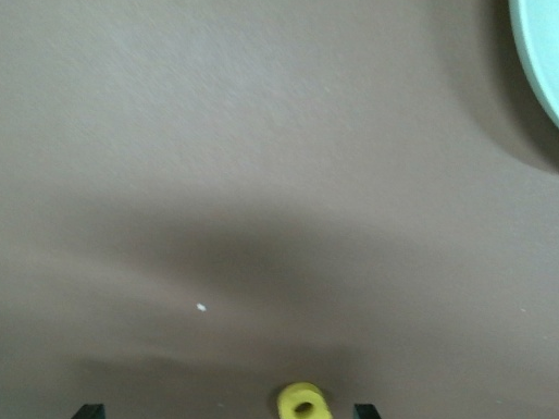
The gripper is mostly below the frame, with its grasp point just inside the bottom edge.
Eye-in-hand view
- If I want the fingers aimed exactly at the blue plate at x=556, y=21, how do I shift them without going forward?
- right 139mm, up 160mm
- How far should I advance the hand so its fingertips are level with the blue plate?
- 30mm
